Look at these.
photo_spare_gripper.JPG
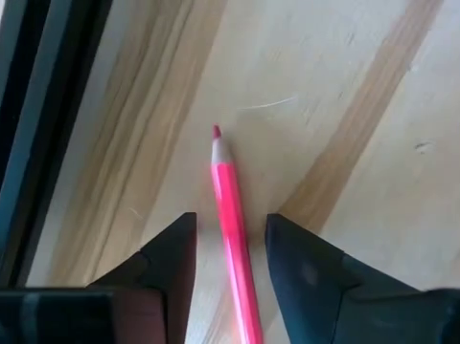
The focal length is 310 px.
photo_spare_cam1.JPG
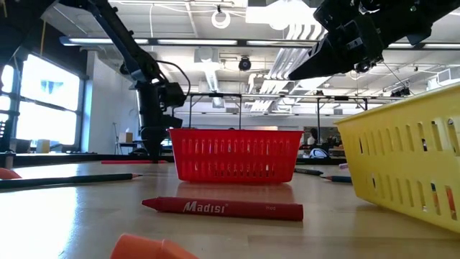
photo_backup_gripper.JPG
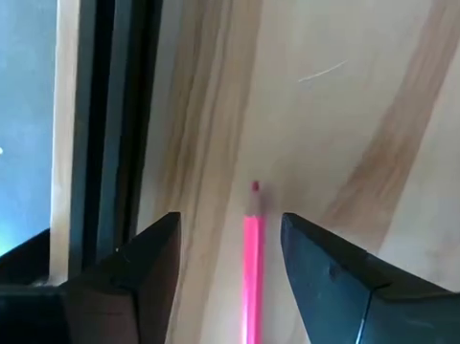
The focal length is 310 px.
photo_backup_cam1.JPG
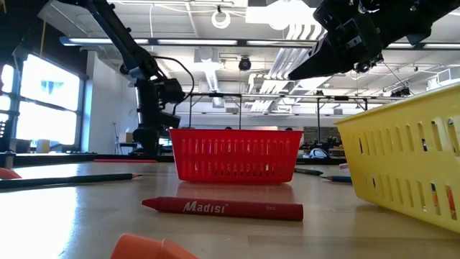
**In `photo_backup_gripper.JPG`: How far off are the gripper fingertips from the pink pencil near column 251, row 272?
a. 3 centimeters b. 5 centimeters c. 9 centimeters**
a. 3 centimeters

